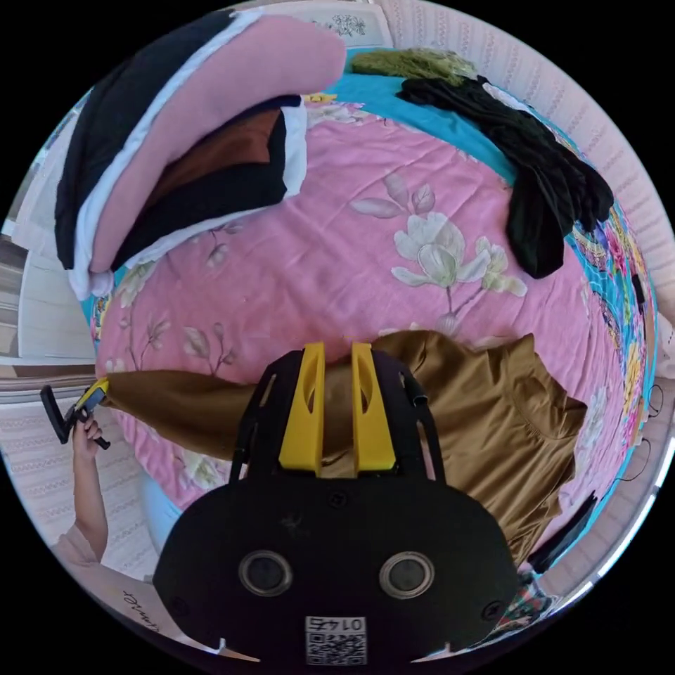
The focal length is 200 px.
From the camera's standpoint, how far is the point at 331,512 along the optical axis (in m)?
0.041

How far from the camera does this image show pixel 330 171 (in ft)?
0.585

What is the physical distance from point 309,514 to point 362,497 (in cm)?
1.5

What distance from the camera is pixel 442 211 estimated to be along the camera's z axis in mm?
160

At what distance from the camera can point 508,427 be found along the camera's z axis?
5.85 inches

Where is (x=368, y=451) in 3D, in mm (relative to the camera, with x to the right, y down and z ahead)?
(10, 37, 63)

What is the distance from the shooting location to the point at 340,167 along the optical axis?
6.84 inches

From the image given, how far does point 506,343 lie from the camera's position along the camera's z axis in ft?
0.480

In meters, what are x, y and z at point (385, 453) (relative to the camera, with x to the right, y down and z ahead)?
(0.016, 0.038, 0.062)

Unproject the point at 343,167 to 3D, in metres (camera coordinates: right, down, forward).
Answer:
(0.005, -0.200, 0.173)

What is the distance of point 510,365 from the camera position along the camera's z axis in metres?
0.144

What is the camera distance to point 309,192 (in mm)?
190

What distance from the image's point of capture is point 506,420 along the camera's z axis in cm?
14.8
